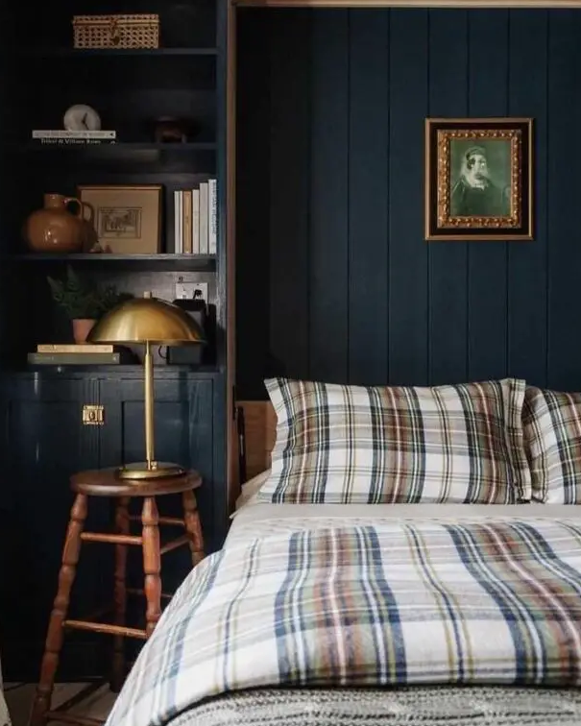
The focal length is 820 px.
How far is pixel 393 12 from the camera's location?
2915mm

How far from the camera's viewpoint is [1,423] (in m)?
2.51

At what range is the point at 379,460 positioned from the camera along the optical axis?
2.38 metres

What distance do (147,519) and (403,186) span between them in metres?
1.51

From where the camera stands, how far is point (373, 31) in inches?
115

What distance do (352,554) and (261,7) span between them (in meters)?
2.20

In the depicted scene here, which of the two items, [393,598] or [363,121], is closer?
[393,598]

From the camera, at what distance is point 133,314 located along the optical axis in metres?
2.24

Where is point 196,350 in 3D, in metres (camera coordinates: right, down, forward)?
(-0.31, -0.04, 2.65)

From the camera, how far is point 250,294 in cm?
292

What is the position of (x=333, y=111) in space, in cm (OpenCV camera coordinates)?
(15, -90, 292)

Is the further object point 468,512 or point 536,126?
point 536,126

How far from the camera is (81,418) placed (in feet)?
8.26

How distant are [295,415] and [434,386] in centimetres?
61

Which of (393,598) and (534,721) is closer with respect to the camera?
(534,721)

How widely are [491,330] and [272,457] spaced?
3.12 feet

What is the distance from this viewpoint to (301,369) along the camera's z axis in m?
2.91

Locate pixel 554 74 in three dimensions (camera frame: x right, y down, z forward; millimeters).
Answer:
(940, -1027, 2914)

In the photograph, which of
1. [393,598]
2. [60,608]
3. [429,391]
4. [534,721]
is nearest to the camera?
[534,721]

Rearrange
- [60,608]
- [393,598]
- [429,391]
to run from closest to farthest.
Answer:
[393,598], [60,608], [429,391]

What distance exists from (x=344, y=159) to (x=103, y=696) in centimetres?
194

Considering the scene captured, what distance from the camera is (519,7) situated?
9.55 feet

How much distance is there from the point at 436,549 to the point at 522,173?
188 cm
